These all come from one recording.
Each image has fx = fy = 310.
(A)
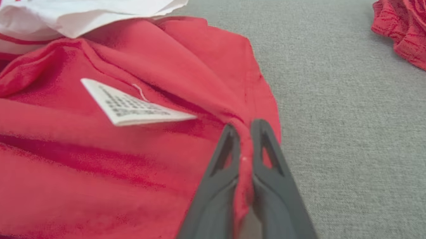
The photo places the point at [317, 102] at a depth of 215 millimeters.
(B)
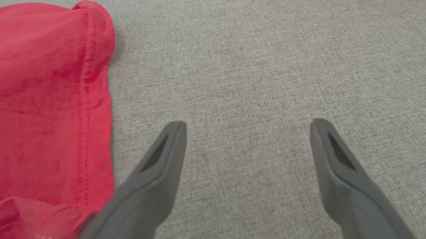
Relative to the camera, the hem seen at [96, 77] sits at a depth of 201 millimeters.
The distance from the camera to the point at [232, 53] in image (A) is 213 millimeters.
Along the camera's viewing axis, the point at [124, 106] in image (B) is 188 millimeters out.
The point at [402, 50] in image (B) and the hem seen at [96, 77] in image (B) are 192 millimeters apart.
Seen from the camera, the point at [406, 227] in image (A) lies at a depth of 153 millimeters.
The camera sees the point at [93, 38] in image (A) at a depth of 213 millimeters.
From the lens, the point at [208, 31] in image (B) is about 222 millimeters away.
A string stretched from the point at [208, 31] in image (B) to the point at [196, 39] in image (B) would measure 12 millimeters.
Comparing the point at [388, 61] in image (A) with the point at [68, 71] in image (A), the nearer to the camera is the point at [68, 71] in image (A).
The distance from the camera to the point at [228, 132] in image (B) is 164 millimeters.
